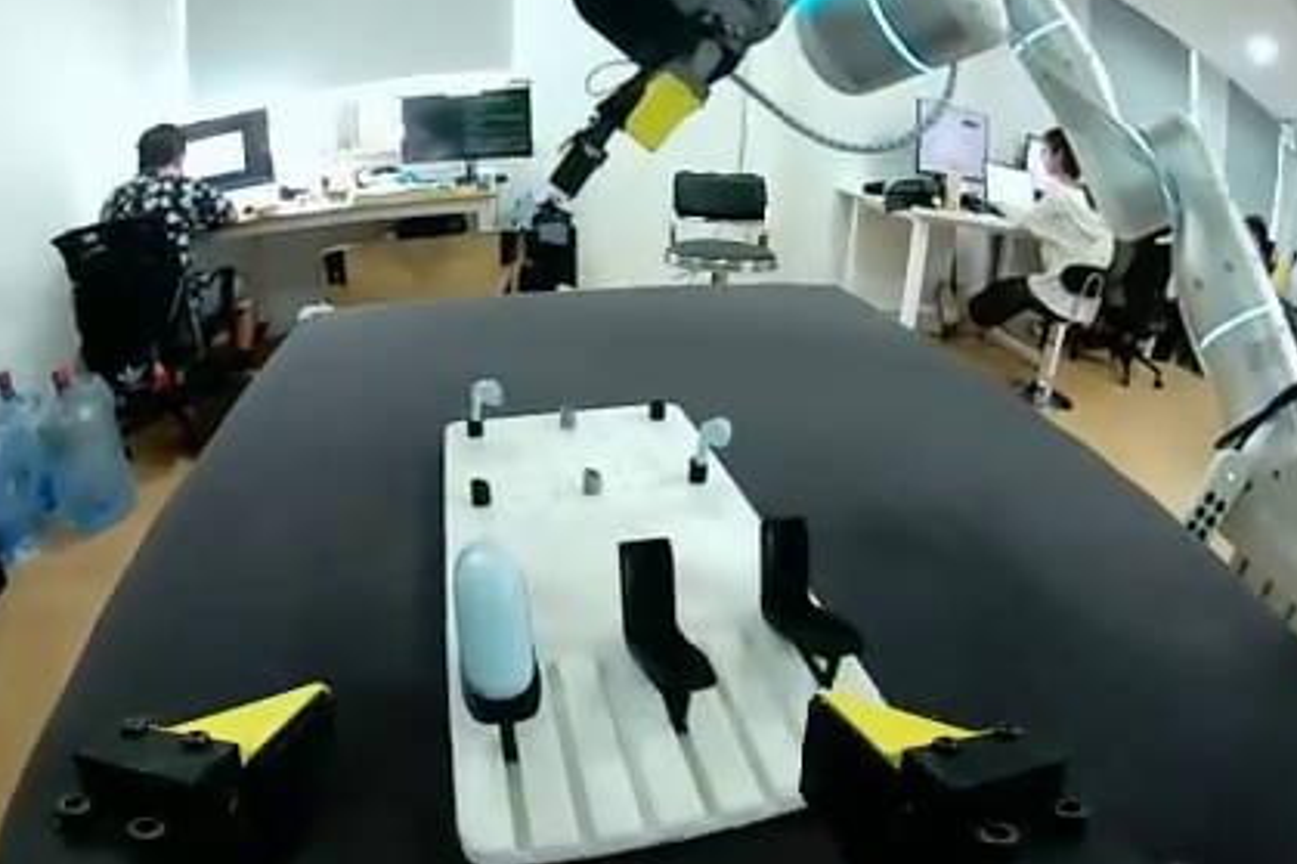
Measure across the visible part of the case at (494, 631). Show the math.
Physical size ≈ 6.1 cm
Edges: (485, 539), (504, 727)
Size in pixels = √((504 − 485)² + (727 − 539)²) = 189 px
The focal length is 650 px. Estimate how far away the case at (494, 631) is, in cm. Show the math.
Distance from the camera = focal length × physical size / size in pixels = 650 × 6.1 / 189 = 21.0 cm
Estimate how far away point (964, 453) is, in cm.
39.5
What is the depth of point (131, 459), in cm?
195.9
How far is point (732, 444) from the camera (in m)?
0.413
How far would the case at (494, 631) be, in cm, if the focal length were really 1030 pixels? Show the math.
Distance from the camera = focal length × physical size / size in pixels = 1030 × 6.1 / 189 = 33.2 cm
